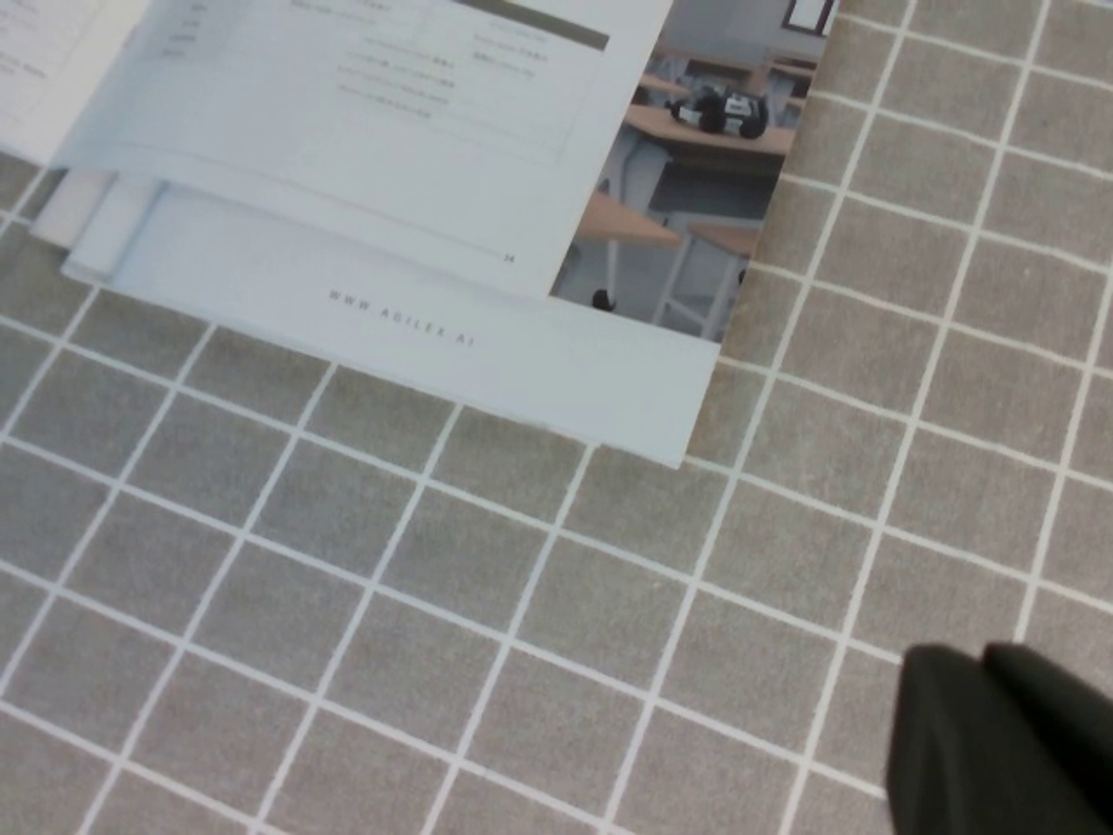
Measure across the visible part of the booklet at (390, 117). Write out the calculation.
Real size ≈ 25.8 cm
Edges: (135, 35), (756, 236)
Apparent size = √((756 − 135)² + (236 − 35)²) = 653 px
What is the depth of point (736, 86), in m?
0.394
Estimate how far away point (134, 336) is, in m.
0.382
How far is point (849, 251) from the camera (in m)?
0.377
